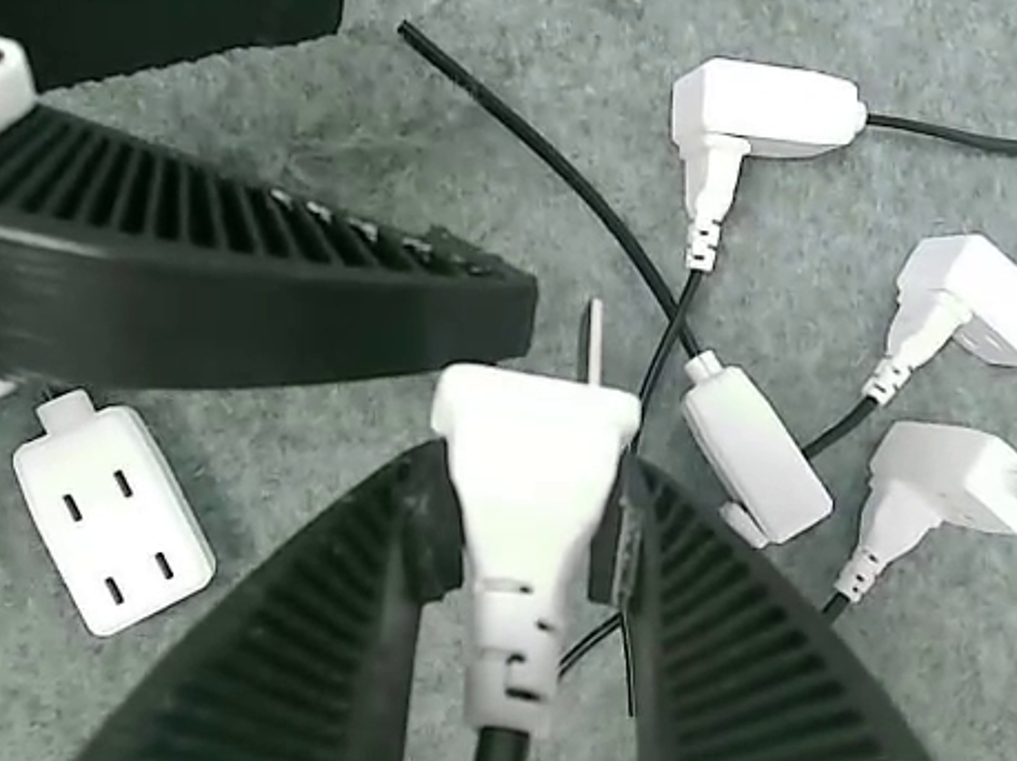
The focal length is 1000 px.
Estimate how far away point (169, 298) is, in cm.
11.5
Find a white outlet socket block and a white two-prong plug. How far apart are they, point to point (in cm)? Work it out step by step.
White outlet socket block: pixel (109, 511), depth ≈ 24.0 cm
White two-prong plug: pixel (525, 422), depth ≈ 12.9 cm
Offset in the image plane ≈ 11.1 cm
Depth offset = 24.0 - 12.9 = 11.1 cm
Total distance = √(offset in the image plane² + depth offset²) = √(11.1² + 11.1²) = 15.7 cm
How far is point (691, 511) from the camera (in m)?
0.119
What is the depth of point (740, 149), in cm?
28.5
